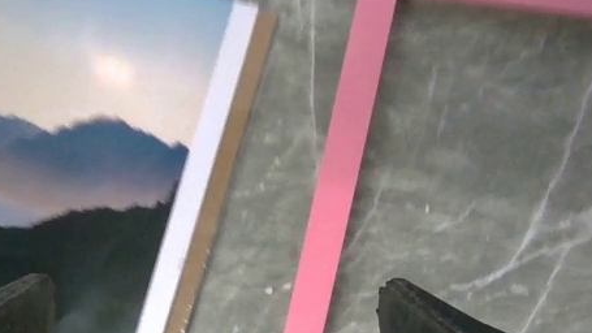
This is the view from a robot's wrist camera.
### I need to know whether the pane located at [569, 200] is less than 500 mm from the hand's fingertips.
Yes

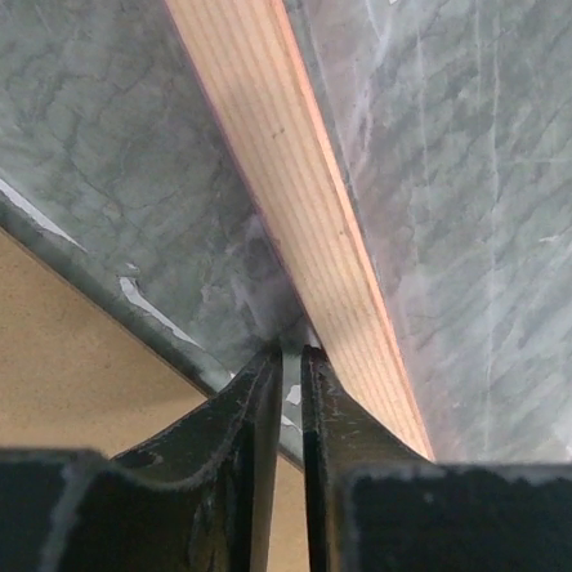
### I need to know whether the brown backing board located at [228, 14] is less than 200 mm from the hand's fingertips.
Yes

